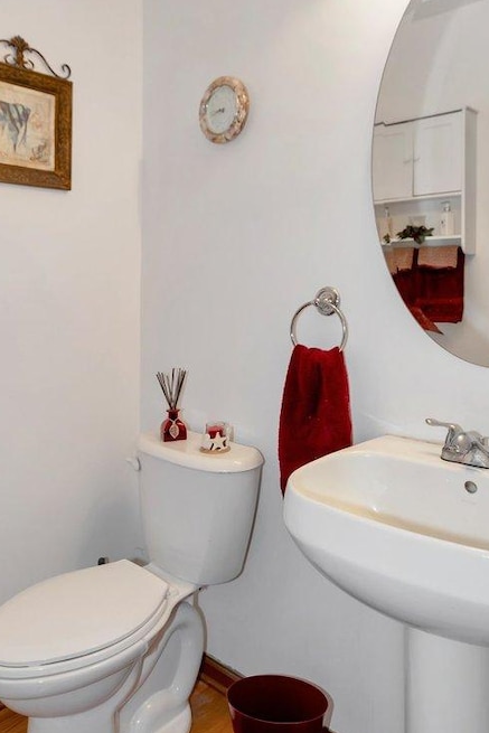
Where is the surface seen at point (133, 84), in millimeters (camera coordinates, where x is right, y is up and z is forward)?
(-369, 940, 2050)

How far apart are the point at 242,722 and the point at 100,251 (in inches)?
53.9

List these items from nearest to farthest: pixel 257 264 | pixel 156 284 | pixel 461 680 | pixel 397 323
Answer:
pixel 461 680 < pixel 397 323 < pixel 257 264 < pixel 156 284

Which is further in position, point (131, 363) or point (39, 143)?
point (131, 363)

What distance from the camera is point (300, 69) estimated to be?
1597mm

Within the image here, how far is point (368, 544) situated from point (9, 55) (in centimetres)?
160

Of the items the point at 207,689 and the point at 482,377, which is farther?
the point at 207,689

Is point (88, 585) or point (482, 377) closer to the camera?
point (482, 377)

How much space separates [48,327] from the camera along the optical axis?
1890 mm

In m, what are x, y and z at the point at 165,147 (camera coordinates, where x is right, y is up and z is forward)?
(-0.26, 0.71, 2.00)

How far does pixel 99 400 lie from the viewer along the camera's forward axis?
2046 mm

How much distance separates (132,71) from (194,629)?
5.74ft

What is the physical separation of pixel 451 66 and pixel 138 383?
136 centimetres

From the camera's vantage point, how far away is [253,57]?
171 centimetres

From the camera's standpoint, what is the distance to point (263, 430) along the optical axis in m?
1.77

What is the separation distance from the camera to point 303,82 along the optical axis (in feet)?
5.23

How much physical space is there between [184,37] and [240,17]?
245 mm

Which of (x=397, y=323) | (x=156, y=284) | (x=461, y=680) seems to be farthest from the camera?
(x=156, y=284)

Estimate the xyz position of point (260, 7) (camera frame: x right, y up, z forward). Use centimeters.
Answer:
(4, 98, 168)

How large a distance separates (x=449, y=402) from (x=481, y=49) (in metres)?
0.73

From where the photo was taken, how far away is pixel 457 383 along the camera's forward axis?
136cm

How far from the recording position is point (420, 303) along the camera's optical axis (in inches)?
54.8

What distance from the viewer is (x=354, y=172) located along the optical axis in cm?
151
